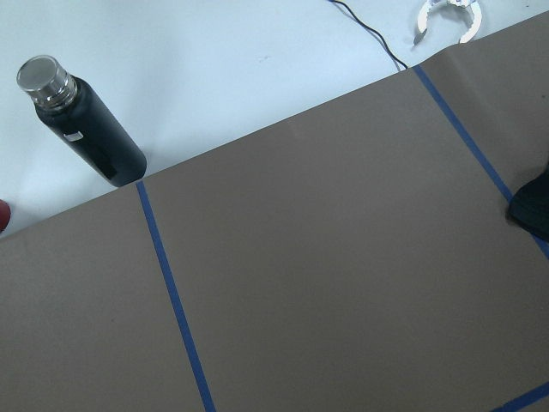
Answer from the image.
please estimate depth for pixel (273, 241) Maybe 18.7 inches.
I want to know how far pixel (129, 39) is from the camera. I'd say 29.5 inches.
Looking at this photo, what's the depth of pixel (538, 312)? Around 16.5 inches.
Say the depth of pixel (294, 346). Estimated at 16.9 inches.
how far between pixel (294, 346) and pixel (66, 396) I'd say 10.0 inches.
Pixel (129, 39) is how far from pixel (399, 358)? ~27.8 inches
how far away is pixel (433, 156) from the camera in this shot That's 19.5 inches.
